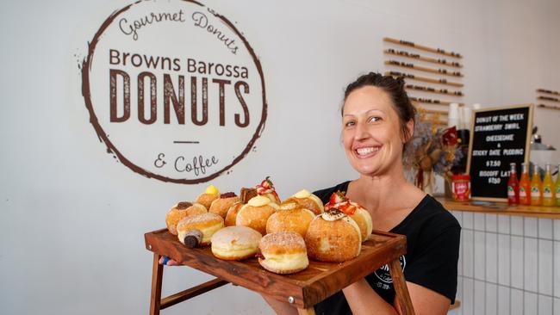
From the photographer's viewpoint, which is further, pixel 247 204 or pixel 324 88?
pixel 324 88

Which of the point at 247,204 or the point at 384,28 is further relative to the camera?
the point at 384,28

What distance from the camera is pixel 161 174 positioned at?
6.02 feet

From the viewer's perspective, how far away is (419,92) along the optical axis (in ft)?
9.87

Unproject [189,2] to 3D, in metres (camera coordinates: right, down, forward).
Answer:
(-0.47, -0.80, 1.91)

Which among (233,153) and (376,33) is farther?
(376,33)

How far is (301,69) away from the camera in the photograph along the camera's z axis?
7.72 feet

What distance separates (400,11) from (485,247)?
1.83m

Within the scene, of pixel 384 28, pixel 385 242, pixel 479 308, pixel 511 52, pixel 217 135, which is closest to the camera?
pixel 385 242

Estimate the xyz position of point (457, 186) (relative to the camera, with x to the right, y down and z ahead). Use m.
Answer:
(1.16, 0.19, 2.42)

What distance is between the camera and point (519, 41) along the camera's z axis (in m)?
3.89

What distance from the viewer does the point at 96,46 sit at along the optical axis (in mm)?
1670

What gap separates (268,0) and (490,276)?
2.17 metres

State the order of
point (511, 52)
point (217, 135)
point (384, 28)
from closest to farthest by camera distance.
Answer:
point (217, 135), point (384, 28), point (511, 52)

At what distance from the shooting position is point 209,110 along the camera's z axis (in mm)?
1977

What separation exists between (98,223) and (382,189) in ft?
4.10

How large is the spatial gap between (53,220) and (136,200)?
1.14ft

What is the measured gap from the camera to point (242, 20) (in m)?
2.10

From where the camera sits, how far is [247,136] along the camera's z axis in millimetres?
2109

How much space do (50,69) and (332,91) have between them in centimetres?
163

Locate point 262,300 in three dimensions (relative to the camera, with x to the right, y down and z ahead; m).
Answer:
(-0.10, 0.83, 2.15)

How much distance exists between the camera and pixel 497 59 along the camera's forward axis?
366 cm

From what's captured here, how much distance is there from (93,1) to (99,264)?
1.19 m
